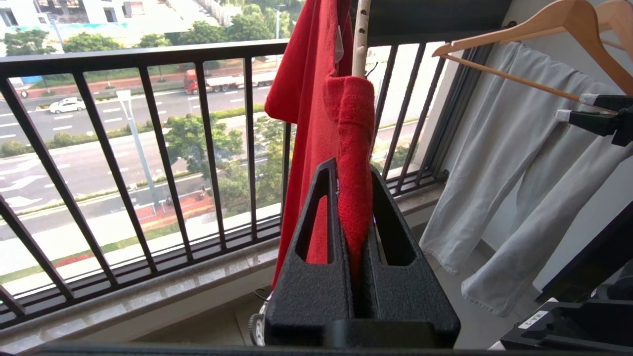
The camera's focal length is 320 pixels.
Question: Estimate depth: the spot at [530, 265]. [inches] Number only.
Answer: 36.3

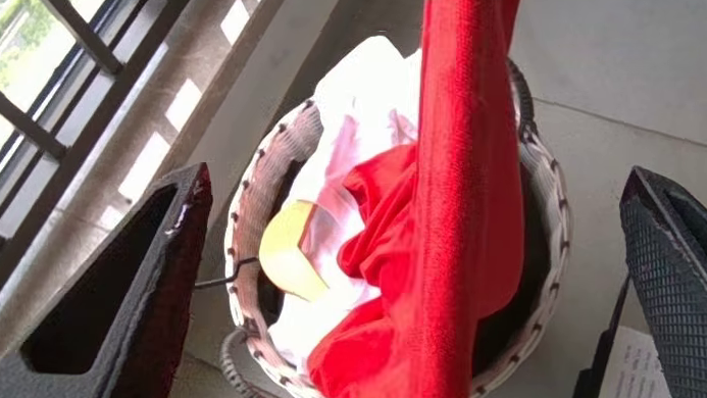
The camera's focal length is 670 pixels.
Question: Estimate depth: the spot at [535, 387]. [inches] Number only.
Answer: 38.3

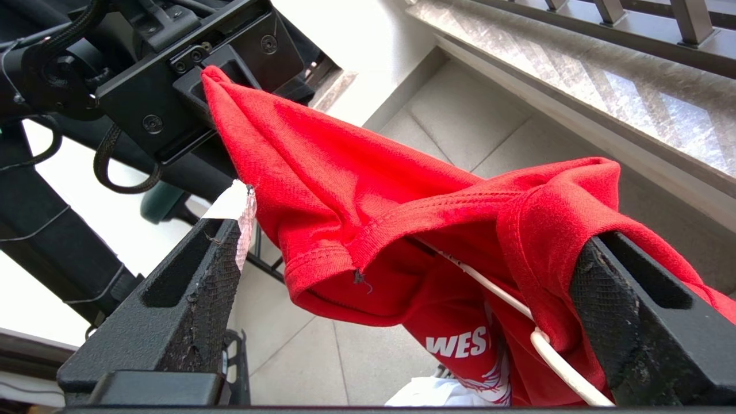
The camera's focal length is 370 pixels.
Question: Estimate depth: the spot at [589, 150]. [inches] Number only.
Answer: 29.7

